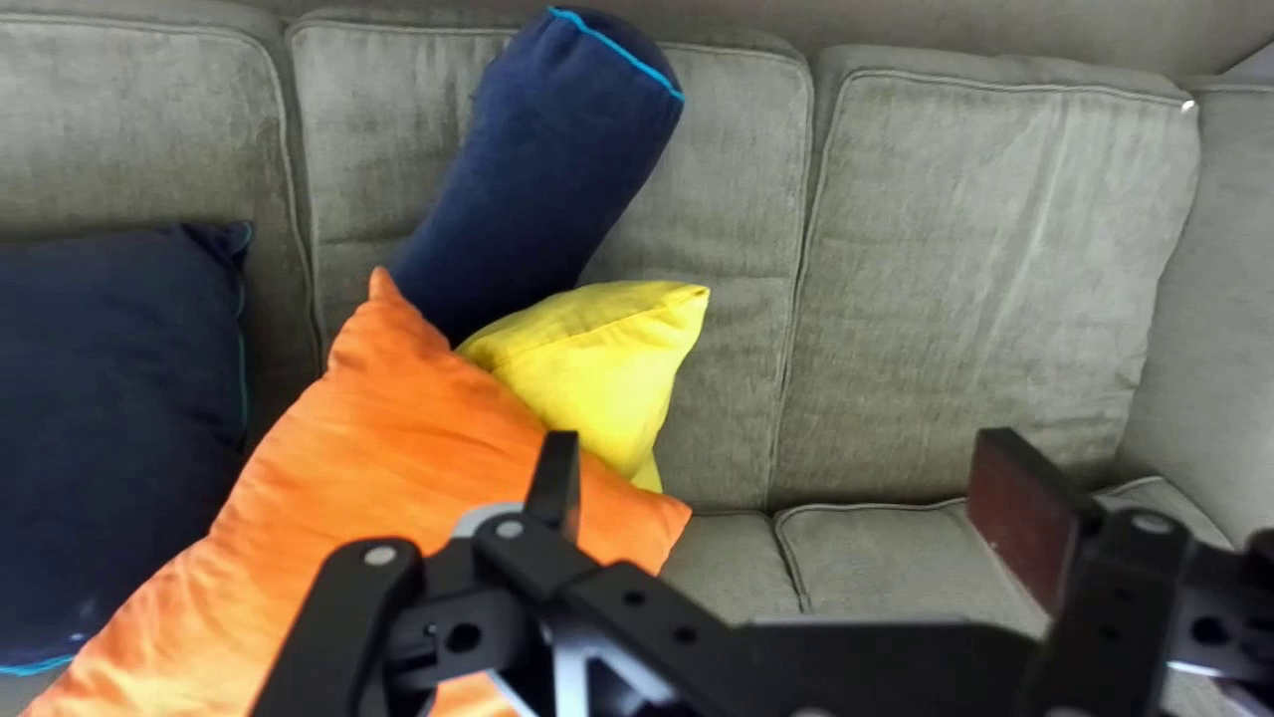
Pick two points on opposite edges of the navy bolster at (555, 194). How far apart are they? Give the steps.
Real span ≈ 15.8 cm
Edges: (466, 134), (608, 230)
Span in pixels = sqrt((608 - 466)^2 + (230 - 134)^2) = 171 px
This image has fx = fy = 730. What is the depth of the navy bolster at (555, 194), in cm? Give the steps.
Distance from the camera = focal length * real span / span in pixels = 730 * 15.8 / 171 = 67.5 cm
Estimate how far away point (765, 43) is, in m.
0.821
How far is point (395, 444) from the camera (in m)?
0.532
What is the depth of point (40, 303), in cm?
61.5
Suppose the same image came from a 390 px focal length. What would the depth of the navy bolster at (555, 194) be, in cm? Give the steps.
Distance from the camera = focal length * real span / span in pixels = 390 * 15.8 / 171 = 36.0 cm
